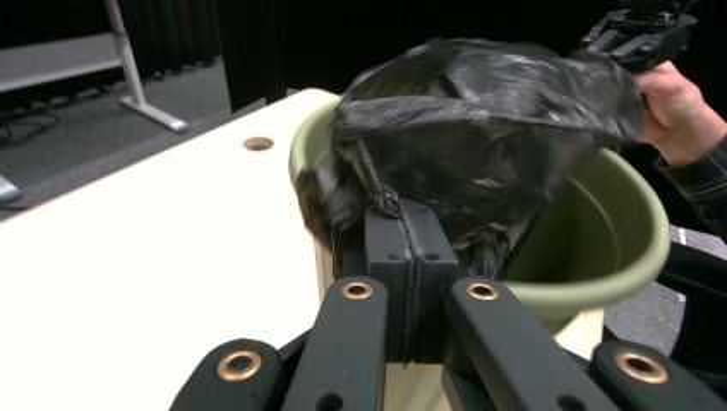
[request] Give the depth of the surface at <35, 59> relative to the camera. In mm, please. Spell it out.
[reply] one thousand six hundred fifty-three millimetres
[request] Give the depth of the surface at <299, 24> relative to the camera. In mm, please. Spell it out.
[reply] one thousand four hundred twenty-six millimetres
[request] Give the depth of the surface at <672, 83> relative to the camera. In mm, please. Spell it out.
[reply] three hundred thirty-five millimetres
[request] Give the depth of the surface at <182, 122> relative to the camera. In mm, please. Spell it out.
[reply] one thousand eight hundred sixty-two millimetres
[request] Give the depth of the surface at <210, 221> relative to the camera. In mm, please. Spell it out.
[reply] four hundred forty-two millimetres
